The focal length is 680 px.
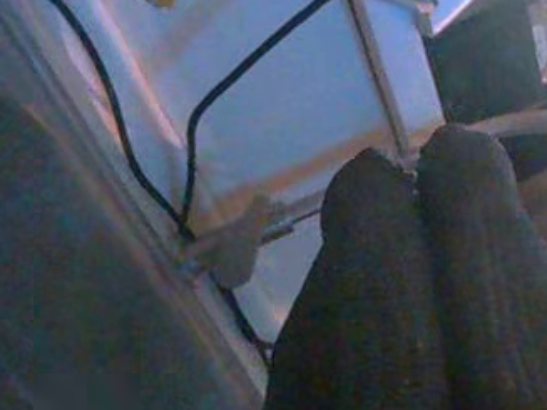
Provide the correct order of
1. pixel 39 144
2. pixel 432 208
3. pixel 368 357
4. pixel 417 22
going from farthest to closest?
1. pixel 417 22
2. pixel 39 144
3. pixel 432 208
4. pixel 368 357

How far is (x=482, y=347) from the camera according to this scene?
0.061 meters

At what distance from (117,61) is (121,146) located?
59 millimetres

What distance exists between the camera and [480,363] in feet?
0.199

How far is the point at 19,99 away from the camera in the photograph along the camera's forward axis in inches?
14.39

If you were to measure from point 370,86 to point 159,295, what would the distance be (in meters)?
0.218

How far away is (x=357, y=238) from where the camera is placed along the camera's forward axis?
0.243ft

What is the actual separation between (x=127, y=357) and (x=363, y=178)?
450mm

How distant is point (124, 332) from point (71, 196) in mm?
119

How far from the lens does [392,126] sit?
21.33 inches

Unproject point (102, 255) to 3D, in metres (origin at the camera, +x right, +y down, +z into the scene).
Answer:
(-0.109, 0.031, 0.463)

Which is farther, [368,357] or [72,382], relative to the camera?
[72,382]

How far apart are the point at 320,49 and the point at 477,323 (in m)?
0.448

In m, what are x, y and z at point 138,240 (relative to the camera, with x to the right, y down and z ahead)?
(-0.089, 0.022, 0.473)

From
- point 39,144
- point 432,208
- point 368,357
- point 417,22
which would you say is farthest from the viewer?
point 417,22

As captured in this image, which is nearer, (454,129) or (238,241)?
(454,129)

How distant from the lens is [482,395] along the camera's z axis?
59 mm

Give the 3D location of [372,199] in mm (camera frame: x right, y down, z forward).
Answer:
(12, -1, 84)

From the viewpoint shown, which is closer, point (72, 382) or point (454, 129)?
point (454, 129)

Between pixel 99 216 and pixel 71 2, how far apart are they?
0.460 ft

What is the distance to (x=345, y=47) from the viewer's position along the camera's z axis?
19.53 inches

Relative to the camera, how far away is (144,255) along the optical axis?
481 millimetres

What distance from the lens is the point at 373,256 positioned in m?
0.070
